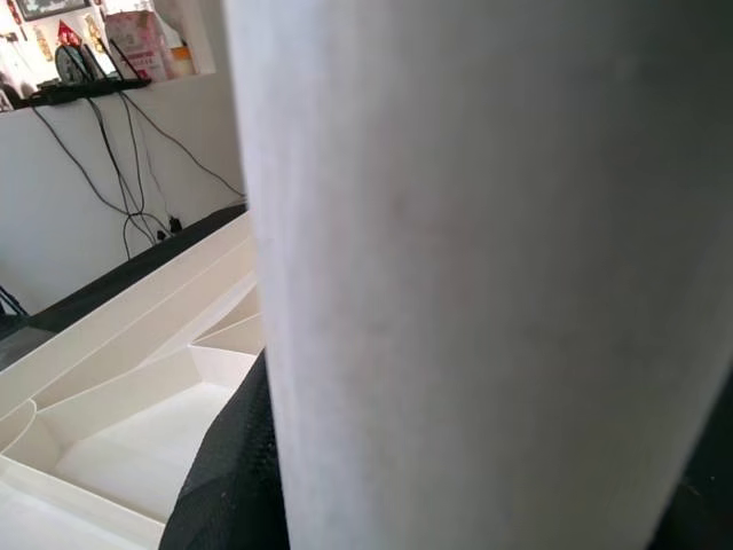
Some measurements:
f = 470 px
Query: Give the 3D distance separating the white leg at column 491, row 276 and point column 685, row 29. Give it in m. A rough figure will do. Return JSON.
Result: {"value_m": 0.03}
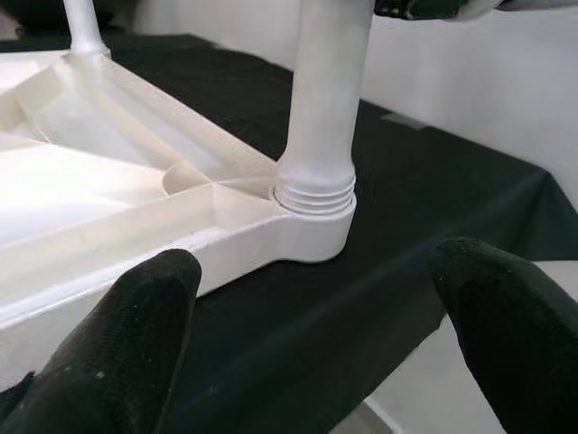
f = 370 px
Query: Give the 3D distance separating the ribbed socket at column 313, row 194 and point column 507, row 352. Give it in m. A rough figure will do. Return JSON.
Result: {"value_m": 0.16}
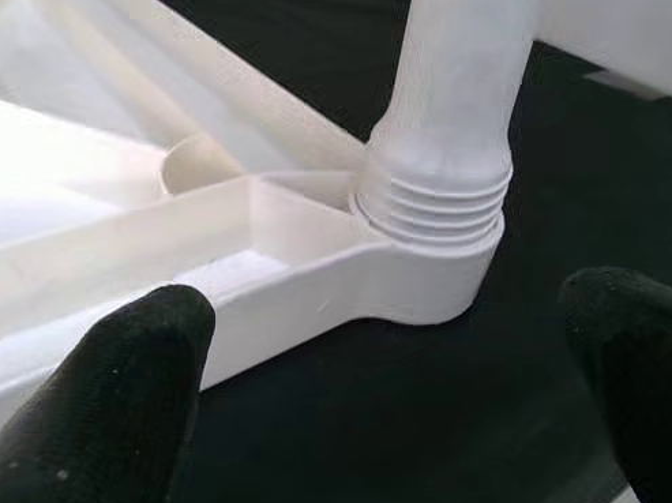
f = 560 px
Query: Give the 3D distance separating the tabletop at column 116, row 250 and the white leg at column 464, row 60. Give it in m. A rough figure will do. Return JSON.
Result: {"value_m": 0.12}
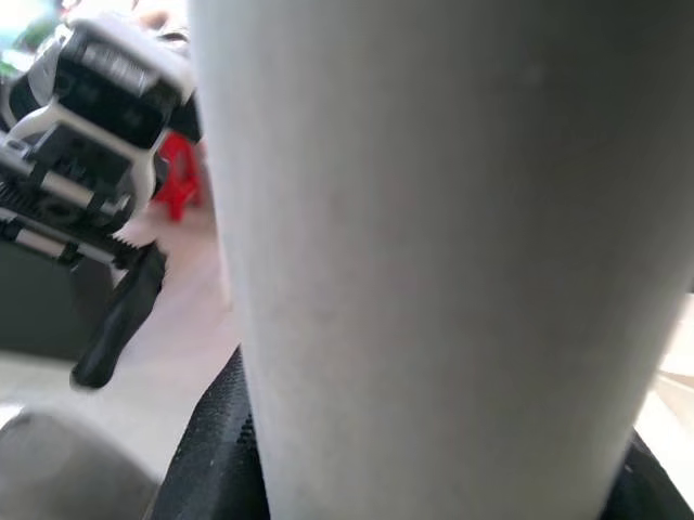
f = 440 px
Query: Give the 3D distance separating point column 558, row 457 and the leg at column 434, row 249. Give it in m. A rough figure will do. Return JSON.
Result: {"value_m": 0.04}
